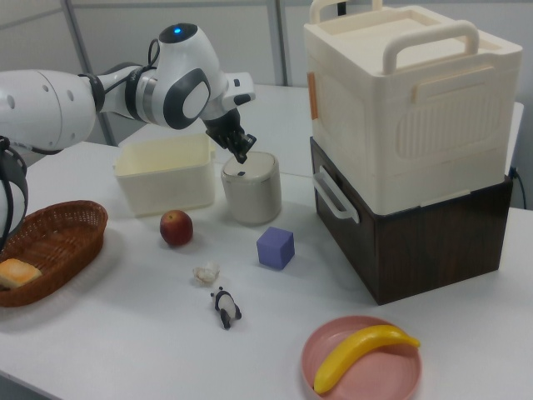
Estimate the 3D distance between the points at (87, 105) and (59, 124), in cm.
5.0
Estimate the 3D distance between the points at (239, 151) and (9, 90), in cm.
55.6
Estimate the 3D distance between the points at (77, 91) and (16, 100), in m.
0.087
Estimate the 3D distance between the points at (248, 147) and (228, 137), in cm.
4.7
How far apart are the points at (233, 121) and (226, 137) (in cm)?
5.1
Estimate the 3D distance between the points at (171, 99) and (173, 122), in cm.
4.3
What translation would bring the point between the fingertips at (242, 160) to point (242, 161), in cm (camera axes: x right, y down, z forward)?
0.1, 0.3, -1.3
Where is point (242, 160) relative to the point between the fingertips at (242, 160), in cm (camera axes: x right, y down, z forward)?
0.1, 0.1, -1.6
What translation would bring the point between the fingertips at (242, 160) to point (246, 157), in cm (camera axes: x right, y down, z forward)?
0.8, -0.5, -1.4
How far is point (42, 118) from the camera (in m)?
0.631
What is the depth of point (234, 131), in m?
1.027
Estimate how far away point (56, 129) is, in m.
0.652
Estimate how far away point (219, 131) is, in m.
1.014
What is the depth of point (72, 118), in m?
0.664
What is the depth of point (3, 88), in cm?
60.1
